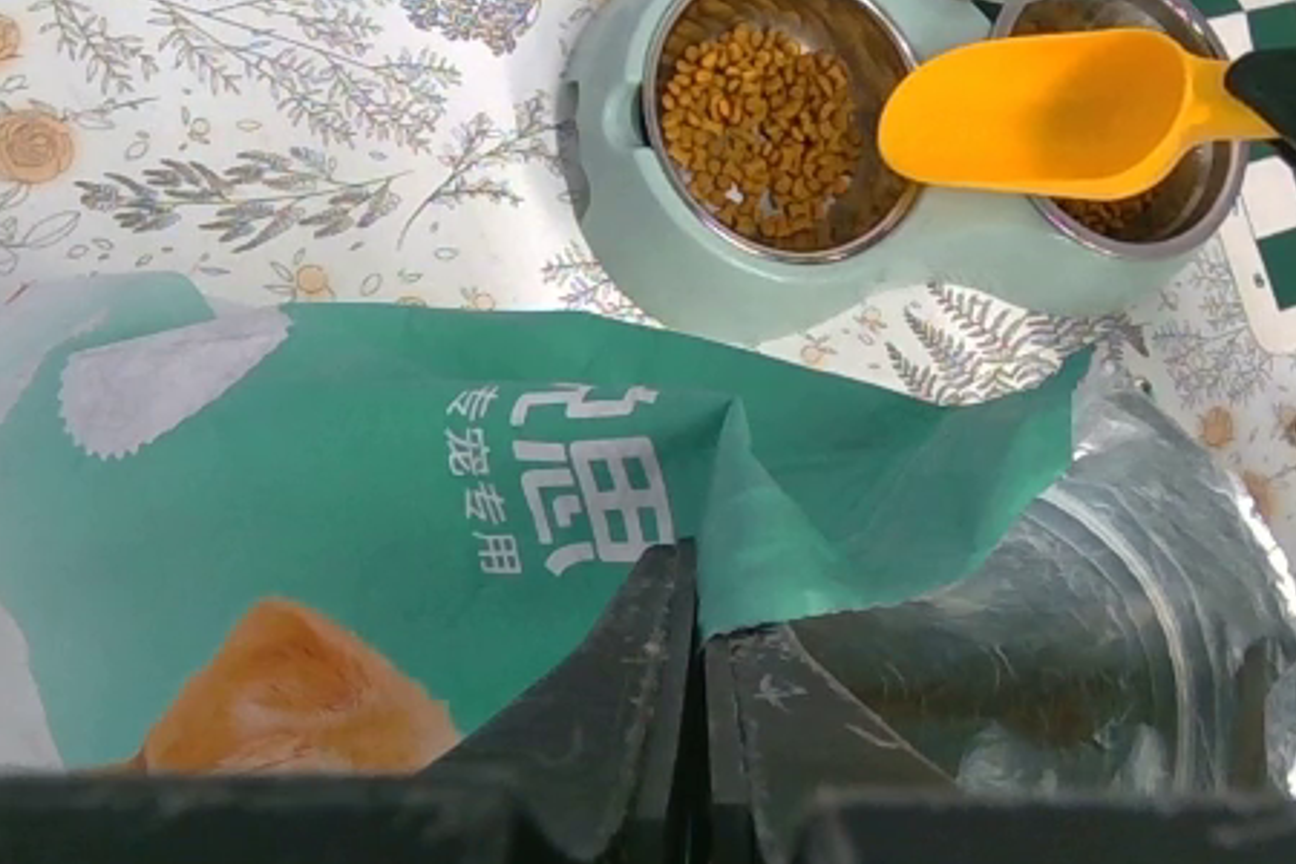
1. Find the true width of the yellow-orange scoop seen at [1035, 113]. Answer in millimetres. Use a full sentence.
For the yellow-orange scoop seen at [1035, 113], the width is 60 mm.
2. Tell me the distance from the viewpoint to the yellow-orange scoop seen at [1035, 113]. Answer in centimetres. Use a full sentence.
The camera sees the yellow-orange scoop seen at [1035, 113] at a depth of 45.9 cm.
